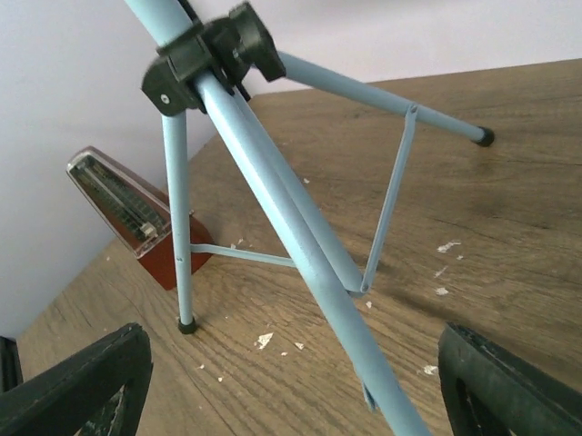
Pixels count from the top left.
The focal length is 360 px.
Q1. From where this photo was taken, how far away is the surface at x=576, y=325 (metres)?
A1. 0.234 m.

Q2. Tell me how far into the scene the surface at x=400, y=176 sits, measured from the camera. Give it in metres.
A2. 0.280 m.

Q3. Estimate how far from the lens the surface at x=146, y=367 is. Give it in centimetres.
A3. 9.3 cm.

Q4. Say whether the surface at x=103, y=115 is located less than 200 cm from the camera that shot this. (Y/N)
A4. Y.

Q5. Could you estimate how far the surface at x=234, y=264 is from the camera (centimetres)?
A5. 46.2 cm.

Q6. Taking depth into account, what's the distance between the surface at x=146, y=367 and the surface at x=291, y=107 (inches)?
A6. 26.2 in.

